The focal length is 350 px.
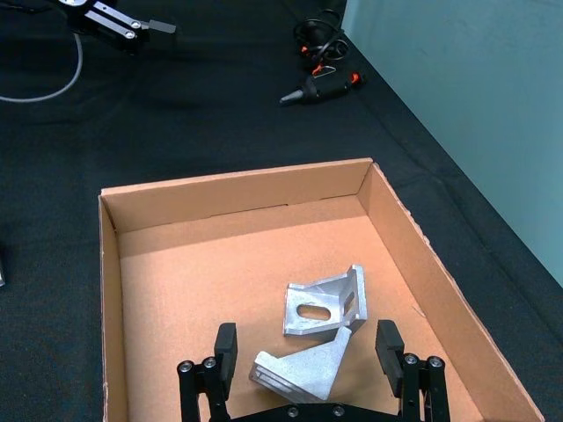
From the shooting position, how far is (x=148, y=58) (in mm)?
387

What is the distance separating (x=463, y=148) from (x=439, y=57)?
193 millimetres

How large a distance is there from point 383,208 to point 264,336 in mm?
134

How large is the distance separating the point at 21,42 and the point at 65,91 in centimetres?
10.1

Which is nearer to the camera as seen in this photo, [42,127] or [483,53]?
[42,127]

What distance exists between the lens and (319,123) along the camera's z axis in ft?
1.202

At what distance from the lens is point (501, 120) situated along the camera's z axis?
59.1cm

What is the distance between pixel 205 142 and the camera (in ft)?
1.048

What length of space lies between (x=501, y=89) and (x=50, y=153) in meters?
0.659

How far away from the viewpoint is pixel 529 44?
53.1 cm

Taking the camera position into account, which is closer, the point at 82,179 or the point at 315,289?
the point at 315,289

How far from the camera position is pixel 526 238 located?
580mm

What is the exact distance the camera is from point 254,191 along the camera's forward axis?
0.261 meters

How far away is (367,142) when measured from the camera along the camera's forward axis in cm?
35.9

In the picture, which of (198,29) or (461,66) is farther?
(461,66)

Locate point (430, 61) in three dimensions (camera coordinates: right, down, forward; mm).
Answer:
(314, -316, 722)

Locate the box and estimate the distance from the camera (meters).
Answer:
(237, 188), 0.253 meters

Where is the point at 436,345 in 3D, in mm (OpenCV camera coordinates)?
(105, 91, 233)
